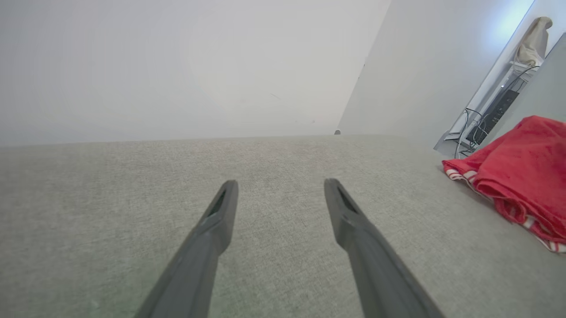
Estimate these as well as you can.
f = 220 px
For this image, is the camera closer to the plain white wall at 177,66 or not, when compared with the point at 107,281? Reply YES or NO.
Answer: NO
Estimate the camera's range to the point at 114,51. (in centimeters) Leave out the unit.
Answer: 30.0
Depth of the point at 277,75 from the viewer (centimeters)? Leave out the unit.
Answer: 46.1
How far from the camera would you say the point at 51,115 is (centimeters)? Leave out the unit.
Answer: 29.7
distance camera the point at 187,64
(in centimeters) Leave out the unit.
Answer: 35.9
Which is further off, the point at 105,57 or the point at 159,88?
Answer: point at 159,88
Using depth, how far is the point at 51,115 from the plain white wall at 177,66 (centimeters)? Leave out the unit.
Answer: 18.9
